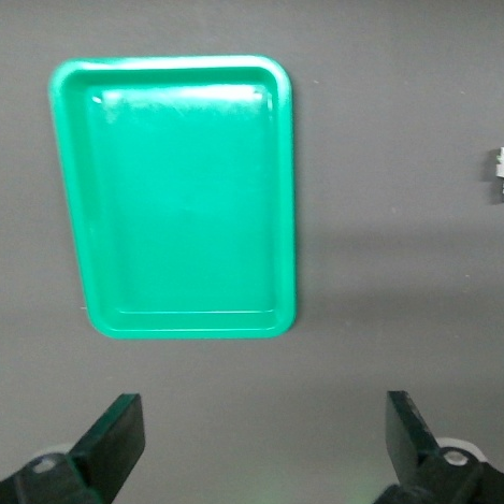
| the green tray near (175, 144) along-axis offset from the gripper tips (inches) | 13.6 |
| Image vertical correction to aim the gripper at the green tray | up |
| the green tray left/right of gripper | left |
